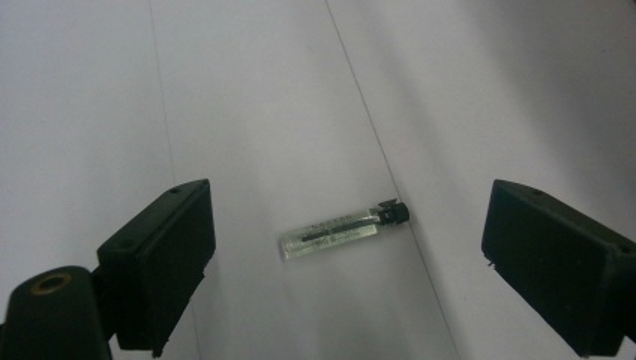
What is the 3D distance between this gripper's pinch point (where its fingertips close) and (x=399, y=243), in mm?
39

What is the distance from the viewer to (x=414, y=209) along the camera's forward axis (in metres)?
0.14

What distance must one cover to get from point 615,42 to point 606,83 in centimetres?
2.6

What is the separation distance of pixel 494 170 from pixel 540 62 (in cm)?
6.7

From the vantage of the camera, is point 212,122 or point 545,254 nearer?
point 545,254

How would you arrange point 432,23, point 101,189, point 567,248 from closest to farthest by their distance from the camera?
point 567,248
point 101,189
point 432,23

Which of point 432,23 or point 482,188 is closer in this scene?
point 482,188

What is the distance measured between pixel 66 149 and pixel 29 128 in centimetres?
2.3

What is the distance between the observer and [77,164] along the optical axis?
0.475ft

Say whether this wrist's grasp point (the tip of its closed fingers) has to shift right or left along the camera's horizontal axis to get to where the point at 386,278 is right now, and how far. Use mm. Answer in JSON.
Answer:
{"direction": "right", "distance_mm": 19}

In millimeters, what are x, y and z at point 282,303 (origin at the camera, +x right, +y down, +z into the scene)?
(-14, 48, 127)

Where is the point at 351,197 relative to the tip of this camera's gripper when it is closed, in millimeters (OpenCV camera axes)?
(6, 1, 29)

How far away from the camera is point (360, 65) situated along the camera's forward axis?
0.16 m

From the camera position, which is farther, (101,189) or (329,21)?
(329,21)

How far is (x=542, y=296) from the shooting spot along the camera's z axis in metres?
0.07

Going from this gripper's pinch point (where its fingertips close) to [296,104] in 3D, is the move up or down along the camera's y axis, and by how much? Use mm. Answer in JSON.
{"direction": "up", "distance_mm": 42}

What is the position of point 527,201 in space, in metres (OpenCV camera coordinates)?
(0.051, 0.005, 0.079)

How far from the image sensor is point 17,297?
5.6 cm

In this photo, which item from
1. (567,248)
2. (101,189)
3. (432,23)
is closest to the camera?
(567,248)

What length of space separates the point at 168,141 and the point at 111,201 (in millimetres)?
35

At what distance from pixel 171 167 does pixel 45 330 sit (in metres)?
0.10

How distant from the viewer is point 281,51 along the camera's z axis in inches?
6.52

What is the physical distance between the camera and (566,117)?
0.500 ft

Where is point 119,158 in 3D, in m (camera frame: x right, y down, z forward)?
(-0.089, -0.010, 0.146)

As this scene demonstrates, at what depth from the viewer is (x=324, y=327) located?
12.4cm

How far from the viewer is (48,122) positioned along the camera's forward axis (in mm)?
151
